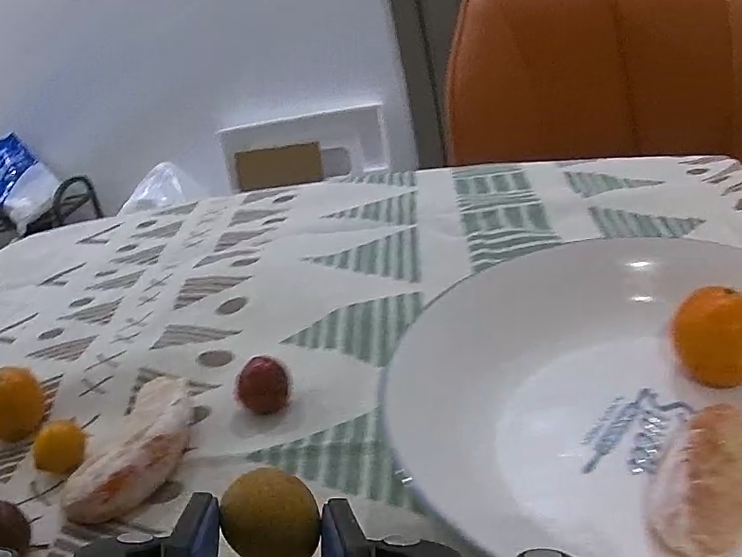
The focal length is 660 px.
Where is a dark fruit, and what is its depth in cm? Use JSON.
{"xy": [262, 386], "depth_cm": 28.5}
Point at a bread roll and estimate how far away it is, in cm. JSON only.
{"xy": [706, 488], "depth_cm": 16.5}
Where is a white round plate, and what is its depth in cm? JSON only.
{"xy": [526, 389], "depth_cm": 25.1}
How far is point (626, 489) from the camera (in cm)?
19.8
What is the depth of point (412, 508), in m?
0.222
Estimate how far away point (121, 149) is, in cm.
187.9
